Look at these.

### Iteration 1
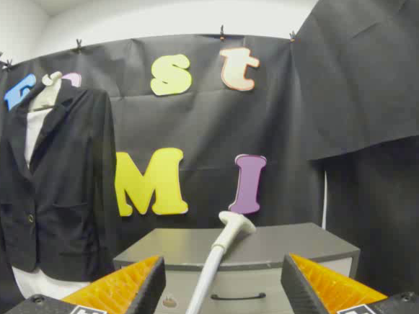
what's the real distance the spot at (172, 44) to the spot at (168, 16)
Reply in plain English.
The direct distance between the spot at (172, 44) and the spot at (168, 16) works out to 416 millimeters.
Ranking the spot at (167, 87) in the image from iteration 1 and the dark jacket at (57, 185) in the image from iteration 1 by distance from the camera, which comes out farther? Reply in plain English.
Comparing the dark jacket at (57, 185) in the image from iteration 1 and the spot at (167, 87) in the image from iteration 1, the more distant object is the spot at (167, 87) in the image from iteration 1.
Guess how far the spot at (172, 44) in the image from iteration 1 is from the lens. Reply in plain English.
The distance between the camera and the spot at (172, 44) in the image from iteration 1 comes out to 1094 millimeters.

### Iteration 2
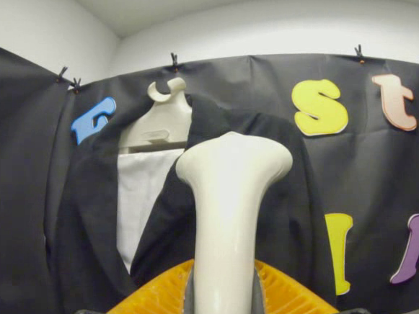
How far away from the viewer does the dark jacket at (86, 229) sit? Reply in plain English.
The camera sees the dark jacket at (86, 229) at a depth of 285 millimeters.
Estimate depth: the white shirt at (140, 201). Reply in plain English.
The camera sees the white shirt at (140, 201) at a depth of 303 millimeters.
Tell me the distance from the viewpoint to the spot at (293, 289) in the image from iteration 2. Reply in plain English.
Along the camera's viewing axis, the spot at (293, 289) in the image from iteration 2 is 87 millimeters out.
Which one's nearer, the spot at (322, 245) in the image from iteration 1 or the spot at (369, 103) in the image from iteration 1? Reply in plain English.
For the spot at (322, 245) in the image from iteration 1 versus the spot at (369, 103) in the image from iteration 1, closer to the camera is the spot at (322, 245) in the image from iteration 1.
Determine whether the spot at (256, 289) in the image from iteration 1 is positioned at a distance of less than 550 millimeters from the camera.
Yes
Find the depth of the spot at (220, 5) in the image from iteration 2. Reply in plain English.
Relative to the camera, the spot at (220, 5) in the image from iteration 2 sits at a depth of 1577 millimeters.
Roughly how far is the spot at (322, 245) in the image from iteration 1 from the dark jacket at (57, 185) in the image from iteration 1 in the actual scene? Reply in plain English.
Going straight from the spot at (322, 245) in the image from iteration 1 to the dark jacket at (57, 185) in the image from iteration 1 covers 687 millimeters.
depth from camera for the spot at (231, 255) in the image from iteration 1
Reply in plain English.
As far as I can tell, the spot at (231, 255) in the image from iteration 1 is 457 millimeters from the camera.
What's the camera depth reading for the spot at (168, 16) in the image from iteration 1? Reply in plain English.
The scene depth at the spot at (168, 16) in the image from iteration 1 is 1243 millimeters.
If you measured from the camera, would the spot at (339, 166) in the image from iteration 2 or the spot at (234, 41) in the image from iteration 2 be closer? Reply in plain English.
Measured from the camera, the closer of the spot at (339, 166) in the image from iteration 2 and the spot at (234, 41) in the image from iteration 2 is the spot at (339, 166) in the image from iteration 2.
